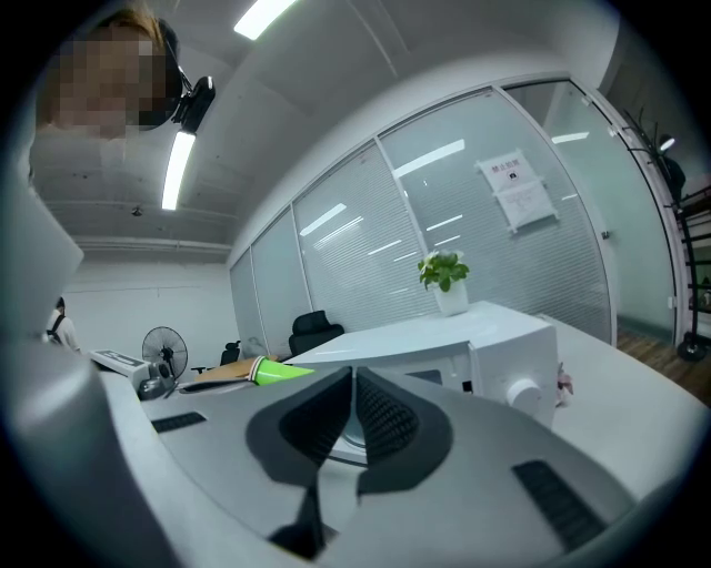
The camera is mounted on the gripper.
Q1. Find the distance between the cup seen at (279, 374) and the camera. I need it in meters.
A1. 0.179 meters

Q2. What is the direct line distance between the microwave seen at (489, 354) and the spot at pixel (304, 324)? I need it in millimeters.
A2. 1351 millimeters

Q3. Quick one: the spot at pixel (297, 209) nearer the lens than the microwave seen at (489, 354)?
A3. no

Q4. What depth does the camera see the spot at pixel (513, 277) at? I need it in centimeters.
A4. 73.9 centimeters

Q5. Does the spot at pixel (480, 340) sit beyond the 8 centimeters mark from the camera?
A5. yes

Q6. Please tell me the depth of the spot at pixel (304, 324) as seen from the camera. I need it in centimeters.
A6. 133.2 centimeters

